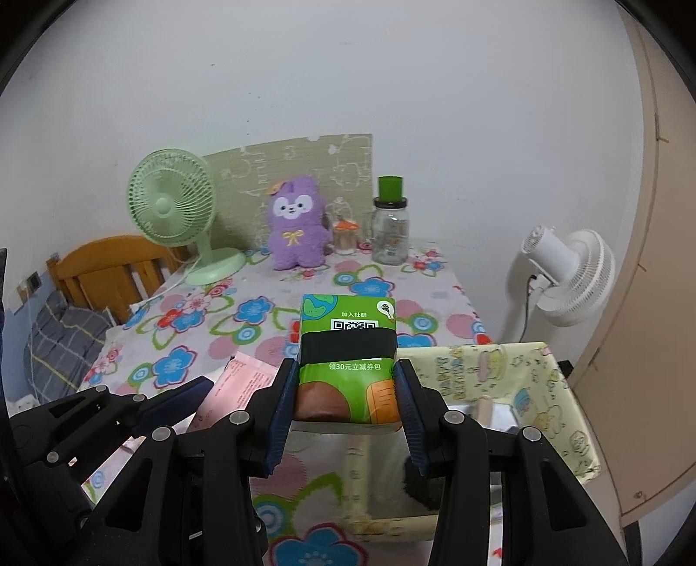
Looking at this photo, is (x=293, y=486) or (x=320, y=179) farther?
(x=320, y=179)

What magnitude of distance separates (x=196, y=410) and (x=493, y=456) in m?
0.145

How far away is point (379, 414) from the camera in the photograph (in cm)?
10.4

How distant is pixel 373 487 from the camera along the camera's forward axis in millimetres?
189

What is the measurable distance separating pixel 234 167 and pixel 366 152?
33.8cm

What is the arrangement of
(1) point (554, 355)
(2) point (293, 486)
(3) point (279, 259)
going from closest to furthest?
(2) point (293, 486), (3) point (279, 259), (1) point (554, 355)

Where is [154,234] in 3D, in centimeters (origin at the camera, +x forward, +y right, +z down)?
(45.3, -40.7, -13.5)

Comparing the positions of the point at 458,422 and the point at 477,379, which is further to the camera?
the point at 477,379

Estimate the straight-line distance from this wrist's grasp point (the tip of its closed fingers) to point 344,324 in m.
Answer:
0.024

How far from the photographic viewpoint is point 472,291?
78.1cm

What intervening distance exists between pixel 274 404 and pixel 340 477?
0.649 feet

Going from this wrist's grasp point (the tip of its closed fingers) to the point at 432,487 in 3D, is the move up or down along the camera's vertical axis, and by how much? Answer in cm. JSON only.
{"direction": "down", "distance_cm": 12.1}

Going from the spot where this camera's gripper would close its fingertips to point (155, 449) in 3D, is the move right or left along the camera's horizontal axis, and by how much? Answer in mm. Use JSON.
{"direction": "left", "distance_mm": 57}

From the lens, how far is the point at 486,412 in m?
0.206

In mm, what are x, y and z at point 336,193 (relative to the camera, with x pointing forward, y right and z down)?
(636, -24, -264)

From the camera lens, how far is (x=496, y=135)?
521 millimetres

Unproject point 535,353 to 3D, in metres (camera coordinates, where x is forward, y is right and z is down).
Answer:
(0.221, 0.194, 0.057)

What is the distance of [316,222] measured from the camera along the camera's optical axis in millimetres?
578

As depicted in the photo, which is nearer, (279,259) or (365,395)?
(365,395)

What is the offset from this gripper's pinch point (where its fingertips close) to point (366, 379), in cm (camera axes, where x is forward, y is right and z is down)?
(-1.8, 0.8, -0.2)

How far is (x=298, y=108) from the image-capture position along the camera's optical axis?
0.514 metres

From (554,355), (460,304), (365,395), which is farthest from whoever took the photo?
(554,355)

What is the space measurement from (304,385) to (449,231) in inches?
26.76

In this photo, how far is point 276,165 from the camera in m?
0.594

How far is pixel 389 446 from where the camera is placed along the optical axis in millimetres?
224

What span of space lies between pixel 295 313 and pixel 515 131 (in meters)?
0.717

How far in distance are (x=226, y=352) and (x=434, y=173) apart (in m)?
0.610
